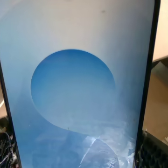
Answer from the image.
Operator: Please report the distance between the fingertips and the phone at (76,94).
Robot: Approx. 3.1 cm
